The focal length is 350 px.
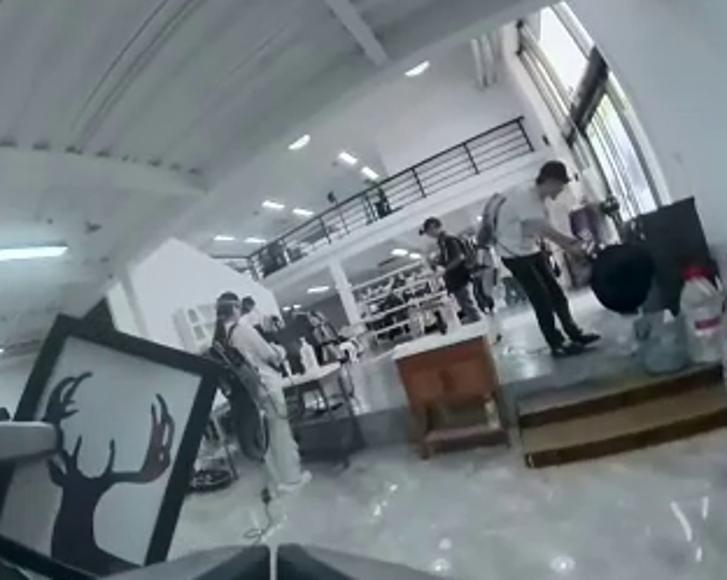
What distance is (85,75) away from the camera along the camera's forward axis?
59.05 inches

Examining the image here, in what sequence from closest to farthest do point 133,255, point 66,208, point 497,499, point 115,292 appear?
point 497,499
point 66,208
point 133,255
point 115,292

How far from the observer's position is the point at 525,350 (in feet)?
10.884

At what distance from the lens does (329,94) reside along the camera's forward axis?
2630 mm

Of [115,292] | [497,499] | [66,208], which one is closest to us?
[497,499]

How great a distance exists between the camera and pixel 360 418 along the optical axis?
2.864 m

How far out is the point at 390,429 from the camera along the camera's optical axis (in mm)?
2765

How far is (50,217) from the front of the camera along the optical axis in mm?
2341

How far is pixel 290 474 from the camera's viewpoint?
7.667 feet

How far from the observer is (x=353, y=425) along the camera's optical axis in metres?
2.837

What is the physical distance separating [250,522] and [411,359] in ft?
5.115

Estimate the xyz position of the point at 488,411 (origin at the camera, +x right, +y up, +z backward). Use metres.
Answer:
(0.851, -0.764, -2.256)

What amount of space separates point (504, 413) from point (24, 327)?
6.074 meters

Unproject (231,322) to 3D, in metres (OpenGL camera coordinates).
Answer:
(-0.929, -0.214, -2.370)

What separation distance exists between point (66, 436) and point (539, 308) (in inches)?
120.63

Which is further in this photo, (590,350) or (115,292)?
(115,292)

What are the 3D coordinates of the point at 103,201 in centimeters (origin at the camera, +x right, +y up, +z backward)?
(-227.1, 92.8, -264.6)

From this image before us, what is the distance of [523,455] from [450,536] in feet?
2.614

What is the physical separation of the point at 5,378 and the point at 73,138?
177.77 inches

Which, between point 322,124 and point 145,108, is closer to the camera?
point 145,108

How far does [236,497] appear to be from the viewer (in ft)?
7.860

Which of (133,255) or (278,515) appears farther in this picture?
(133,255)

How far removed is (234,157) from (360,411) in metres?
2.497
